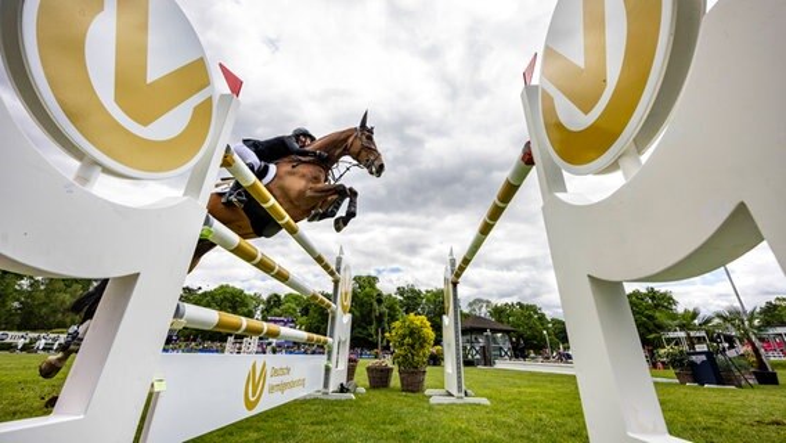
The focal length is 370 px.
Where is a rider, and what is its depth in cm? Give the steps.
Pixel: (270, 155)
Edge pixels: (222, 200), (310, 133)
Size in the image = sqrt((310 - 222)^2 + (200 - 133)^2) = 111 px
Real size ≈ 88.5 cm
Depth = focal length * real size / size in the image = 370 * 88.5 / 111 = 295.0 cm
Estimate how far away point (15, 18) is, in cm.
117.8
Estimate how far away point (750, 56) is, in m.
1.07
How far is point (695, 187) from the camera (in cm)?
112.3
